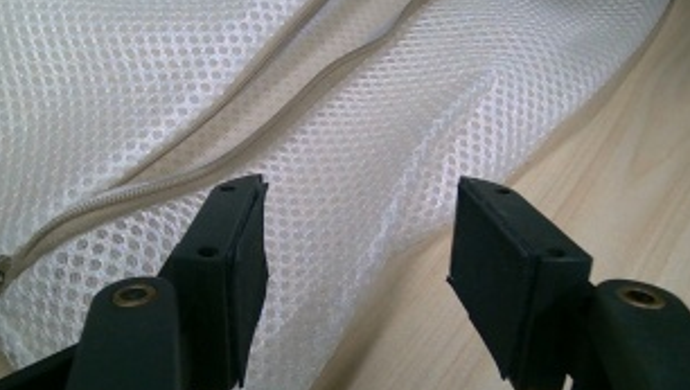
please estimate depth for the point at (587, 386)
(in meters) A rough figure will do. Approx. 0.07 m.
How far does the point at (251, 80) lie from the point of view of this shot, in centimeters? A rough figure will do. Approx. 16 cm.
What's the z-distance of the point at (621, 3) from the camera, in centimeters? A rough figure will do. Approx. 22 cm.
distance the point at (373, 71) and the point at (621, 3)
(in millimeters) Approx. 122 mm.
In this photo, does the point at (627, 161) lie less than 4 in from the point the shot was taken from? Nope.
